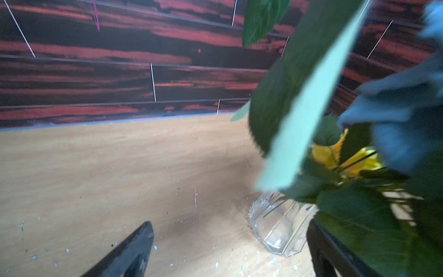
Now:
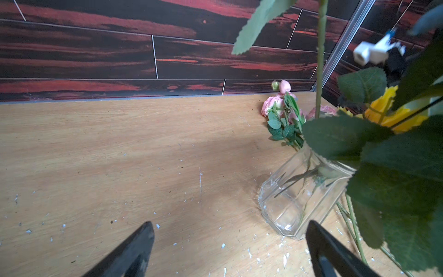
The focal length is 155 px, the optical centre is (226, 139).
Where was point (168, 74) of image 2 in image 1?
[165, 96]
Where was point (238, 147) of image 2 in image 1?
[232, 166]
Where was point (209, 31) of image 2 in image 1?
[203, 59]
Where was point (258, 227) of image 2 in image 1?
[249, 246]
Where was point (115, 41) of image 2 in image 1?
[116, 70]
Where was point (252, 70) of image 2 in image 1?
[244, 90]
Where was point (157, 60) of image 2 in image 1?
[155, 85]
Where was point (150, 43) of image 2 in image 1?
[149, 71]
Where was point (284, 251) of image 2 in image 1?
[274, 267]
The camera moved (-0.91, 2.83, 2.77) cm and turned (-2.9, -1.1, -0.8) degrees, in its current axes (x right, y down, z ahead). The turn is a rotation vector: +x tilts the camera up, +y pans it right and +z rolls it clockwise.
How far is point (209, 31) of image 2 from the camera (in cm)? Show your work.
Match in image 1: (203, 59)
Lens distortion: small, but non-square pixels can throw off triangulation
Depth ≈ 43.6 cm
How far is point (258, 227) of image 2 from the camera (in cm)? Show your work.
Match in image 1: (249, 246)
Lens distortion: small, but non-square pixels can throw off triangulation
Depth ≈ 27.0 cm
